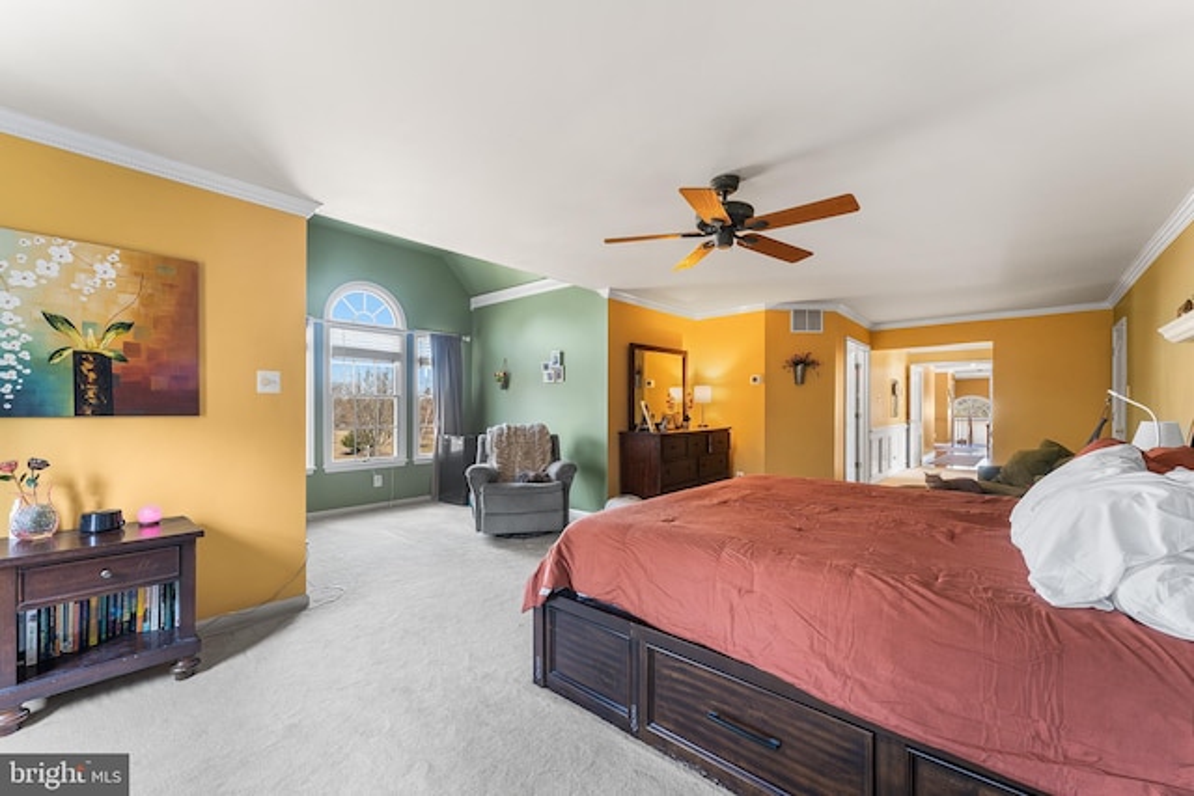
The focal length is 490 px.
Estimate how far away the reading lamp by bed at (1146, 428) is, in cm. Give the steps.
Edges: (1106, 393), (1183, 436)
Real size ~ 42.9 cm
Size in the image = sqrt((1183 - 1106)**2 + (436 - 393)**2) = 88 px
Distance from the camera = focal length * real size / size in the image = 490 * 42.9 / 88 = 238.9 cm
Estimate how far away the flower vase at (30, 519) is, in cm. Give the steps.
Edges: (8, 519), (59, 519)
Real size ~ 22.2 cm
Size in the image = 59 - 8 = 51 px
Distance from the camera = focal length * real size / size in the image = 490 * 22.2 / 51 = 213.3 cm
